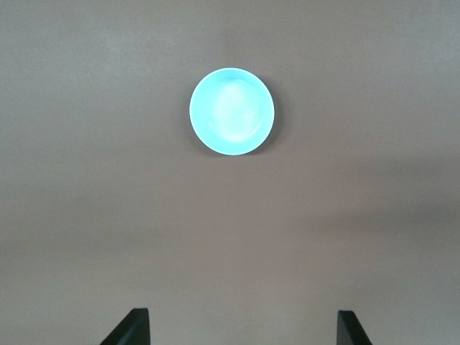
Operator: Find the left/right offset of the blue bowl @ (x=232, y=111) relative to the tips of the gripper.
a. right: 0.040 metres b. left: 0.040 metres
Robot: b. left: 0.040 metres
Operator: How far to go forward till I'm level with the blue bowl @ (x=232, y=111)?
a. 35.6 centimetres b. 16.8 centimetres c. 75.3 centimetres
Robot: a. 35.6 centimetres
